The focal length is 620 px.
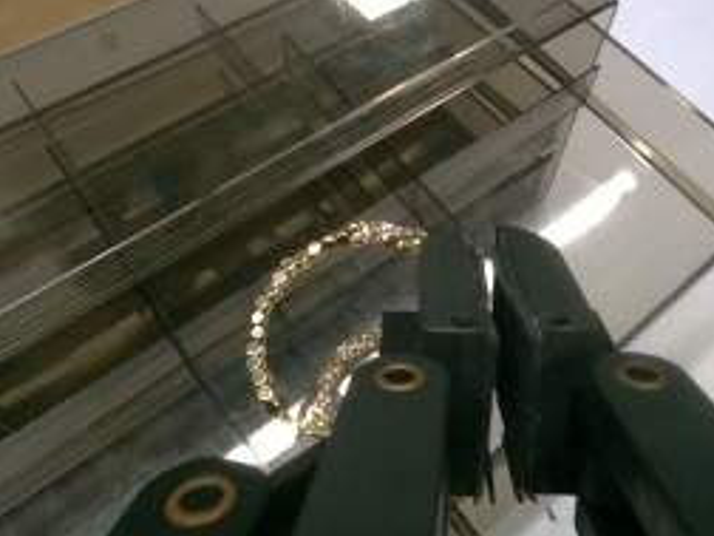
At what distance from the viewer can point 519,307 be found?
3.25 inches

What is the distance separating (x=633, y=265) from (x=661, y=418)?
203 millimetres

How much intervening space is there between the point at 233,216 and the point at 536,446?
0.09 metres

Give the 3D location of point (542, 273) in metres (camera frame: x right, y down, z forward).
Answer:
(0.027, 0.001, 0.089)

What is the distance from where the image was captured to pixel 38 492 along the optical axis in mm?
177

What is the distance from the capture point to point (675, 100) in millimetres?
166

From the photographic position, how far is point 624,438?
0.06 metres

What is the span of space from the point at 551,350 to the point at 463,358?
11 millimetres

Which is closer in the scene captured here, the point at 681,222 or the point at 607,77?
the point at 607,77

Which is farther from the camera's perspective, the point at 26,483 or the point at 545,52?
the point at 545,52

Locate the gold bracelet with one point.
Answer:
(304, 316)

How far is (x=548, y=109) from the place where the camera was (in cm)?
19.1

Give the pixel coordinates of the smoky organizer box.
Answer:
(168, 174)

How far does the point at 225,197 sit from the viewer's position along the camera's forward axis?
0.473 feet

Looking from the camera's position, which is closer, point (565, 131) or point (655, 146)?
point (655, 146)

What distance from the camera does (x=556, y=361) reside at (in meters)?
0.07

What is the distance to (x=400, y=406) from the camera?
0.07 meters

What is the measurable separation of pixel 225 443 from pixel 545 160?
15.5 centimetres

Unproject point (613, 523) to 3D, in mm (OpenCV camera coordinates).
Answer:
(30, 29, 69)
